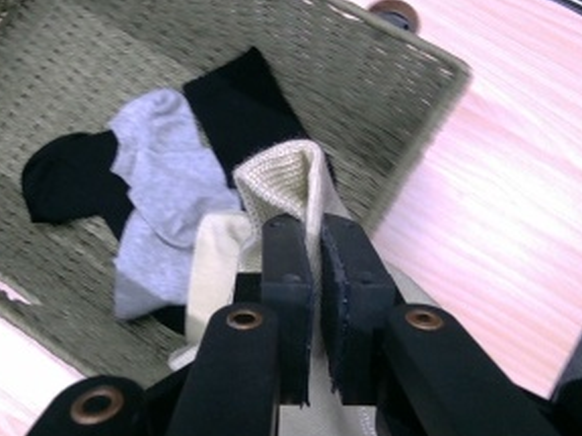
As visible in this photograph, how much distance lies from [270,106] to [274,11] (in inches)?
3.22

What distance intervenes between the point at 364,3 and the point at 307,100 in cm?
10.7

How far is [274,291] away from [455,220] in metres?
0.308

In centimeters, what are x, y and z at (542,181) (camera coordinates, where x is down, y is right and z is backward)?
(-2.9, 20.0, -36.1)

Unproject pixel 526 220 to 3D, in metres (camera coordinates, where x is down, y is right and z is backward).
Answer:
(0.002, 0.185, -0.356)

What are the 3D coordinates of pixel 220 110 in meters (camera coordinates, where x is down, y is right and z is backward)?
(-0.090, -0.060, -0.368)

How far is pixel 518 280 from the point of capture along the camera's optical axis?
349 millimetres

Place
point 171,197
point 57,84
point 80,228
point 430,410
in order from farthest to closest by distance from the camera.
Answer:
point 57,84 → point 80,228 → point 171,197 → point 430,410

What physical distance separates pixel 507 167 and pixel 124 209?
1.020 ft

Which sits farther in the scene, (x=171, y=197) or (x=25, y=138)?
(x=25, y=138)

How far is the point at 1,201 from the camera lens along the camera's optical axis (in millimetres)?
367

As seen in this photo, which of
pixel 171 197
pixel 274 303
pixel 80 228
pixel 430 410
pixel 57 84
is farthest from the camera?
pixel 57 84

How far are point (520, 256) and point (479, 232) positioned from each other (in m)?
0.035

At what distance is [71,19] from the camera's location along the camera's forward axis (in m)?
0.397

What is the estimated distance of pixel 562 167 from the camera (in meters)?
0.363

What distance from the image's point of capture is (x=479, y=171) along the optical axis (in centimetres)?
36.4

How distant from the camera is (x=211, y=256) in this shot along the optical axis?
0.331 metres

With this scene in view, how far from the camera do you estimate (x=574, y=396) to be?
0.061 m

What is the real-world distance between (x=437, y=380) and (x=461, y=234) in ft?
1.041

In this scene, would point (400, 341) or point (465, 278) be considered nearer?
point (400, 341)

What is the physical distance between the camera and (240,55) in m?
0.366

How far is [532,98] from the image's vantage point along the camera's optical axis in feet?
1.227
